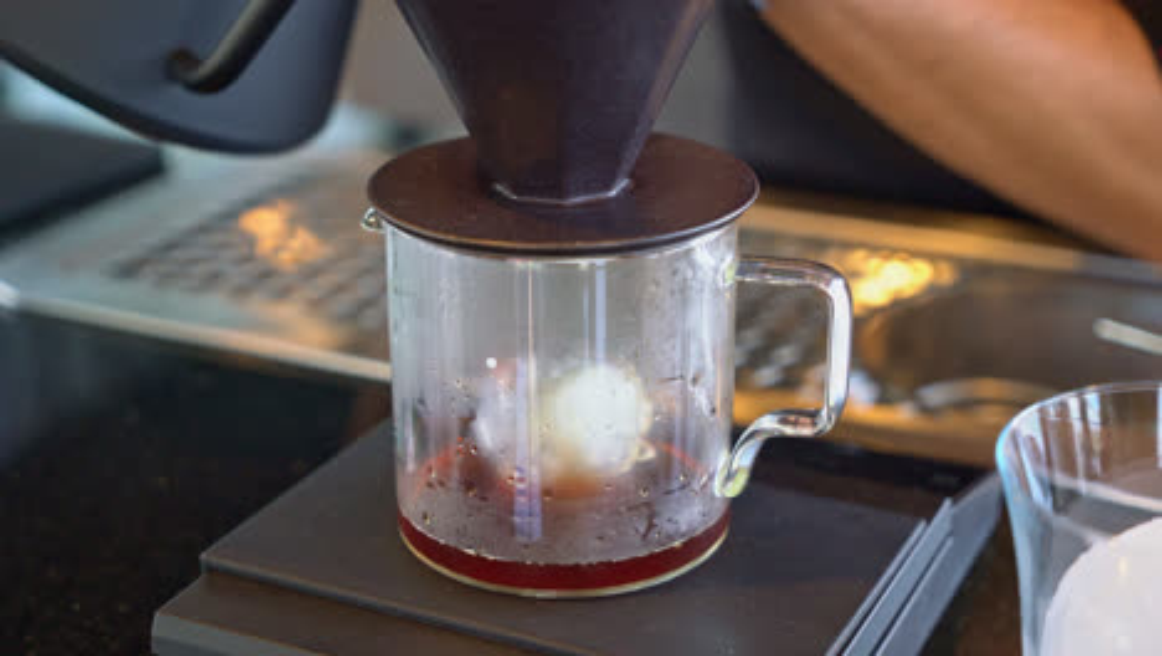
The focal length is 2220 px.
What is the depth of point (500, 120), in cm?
55.0
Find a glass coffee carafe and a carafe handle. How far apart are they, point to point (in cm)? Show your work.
Glass coffee carafe: pixel (577, 408), depth ≈ 57.5 cm
Carafe handle: pixel (833, 381), depth ≈ 58.0 cm
Difference across the image ≈ 6.7 cm
Depth difference = 58.0 - 57.5 = 0.5 cm
Total distance = √(difference across the image² + depth difference²) = √(6.7² + 0.5²) = 6.7 cm
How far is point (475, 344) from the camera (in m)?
0.581
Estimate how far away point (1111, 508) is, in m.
0.573
